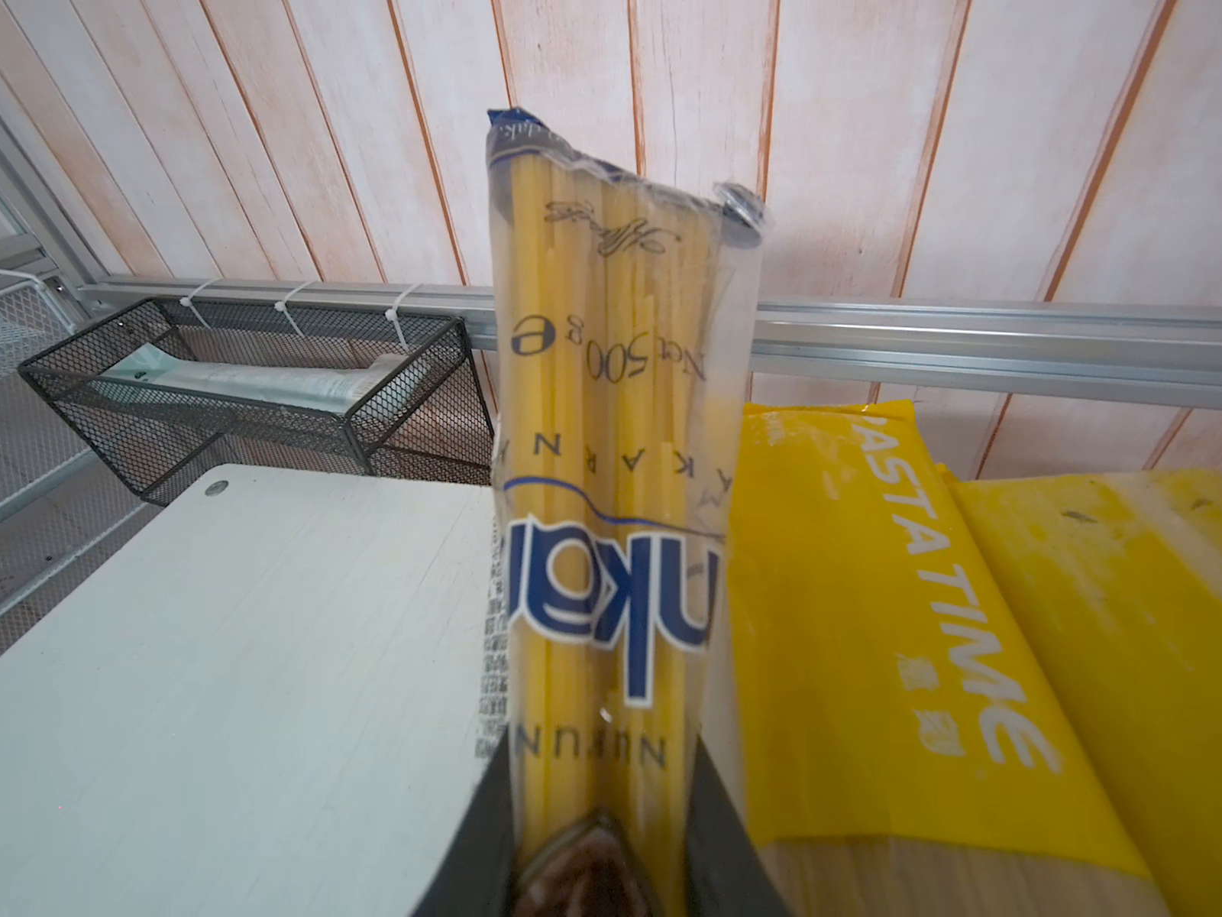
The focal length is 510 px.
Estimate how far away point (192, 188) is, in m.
0.420
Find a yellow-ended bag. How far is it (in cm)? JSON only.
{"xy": [923, 785], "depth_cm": 11.3}
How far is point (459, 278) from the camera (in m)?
0.381
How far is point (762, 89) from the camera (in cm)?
25.2
